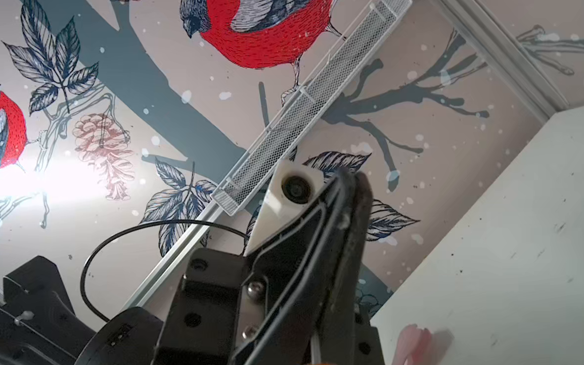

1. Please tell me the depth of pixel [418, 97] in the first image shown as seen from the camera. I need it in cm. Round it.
66
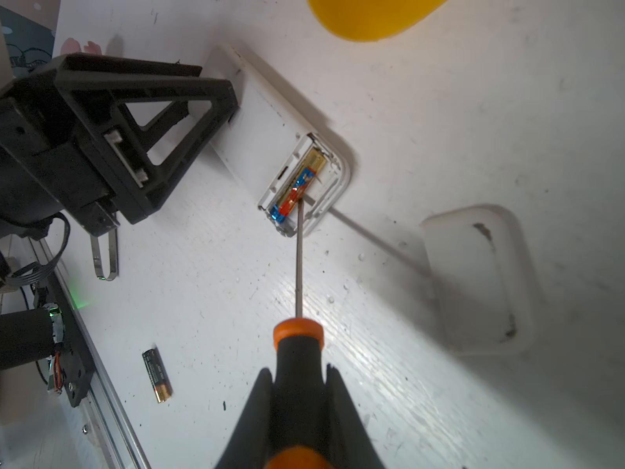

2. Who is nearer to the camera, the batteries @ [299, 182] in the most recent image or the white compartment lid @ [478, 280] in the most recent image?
white compartment lid
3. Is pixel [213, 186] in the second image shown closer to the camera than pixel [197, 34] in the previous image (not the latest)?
yes
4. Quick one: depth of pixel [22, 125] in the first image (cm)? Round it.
74
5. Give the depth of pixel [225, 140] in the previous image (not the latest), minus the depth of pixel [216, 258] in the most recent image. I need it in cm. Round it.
51
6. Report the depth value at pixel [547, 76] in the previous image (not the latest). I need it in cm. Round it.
59
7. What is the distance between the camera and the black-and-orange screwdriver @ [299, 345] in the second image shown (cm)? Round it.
9
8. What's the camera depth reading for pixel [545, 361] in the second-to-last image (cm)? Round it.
26
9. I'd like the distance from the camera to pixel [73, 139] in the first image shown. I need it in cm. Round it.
73
